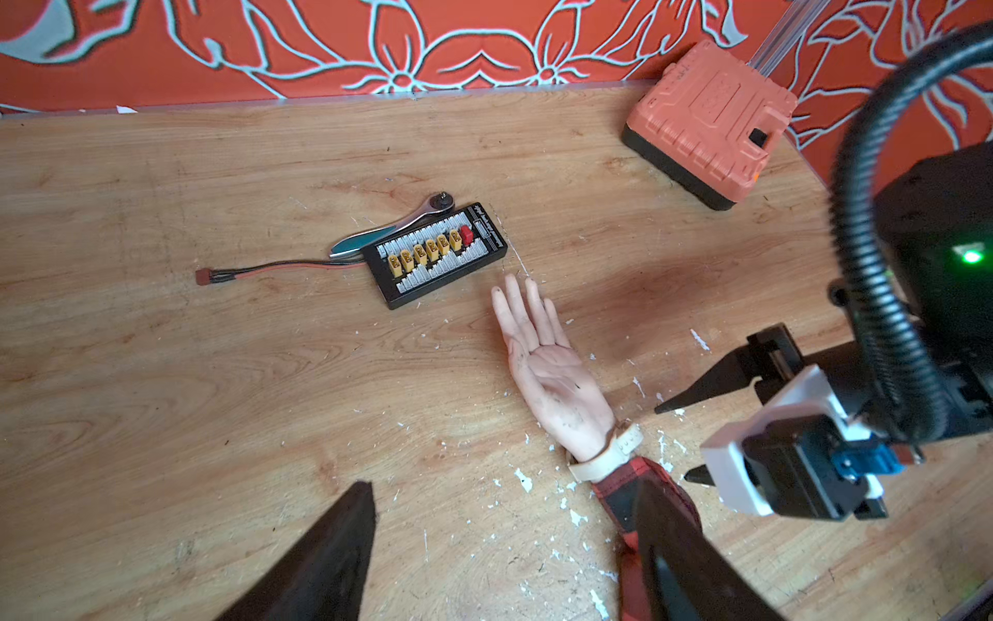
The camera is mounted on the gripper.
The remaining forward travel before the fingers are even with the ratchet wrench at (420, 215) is 34 centimetres.
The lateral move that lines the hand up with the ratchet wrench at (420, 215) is 10 centimetres to the left.
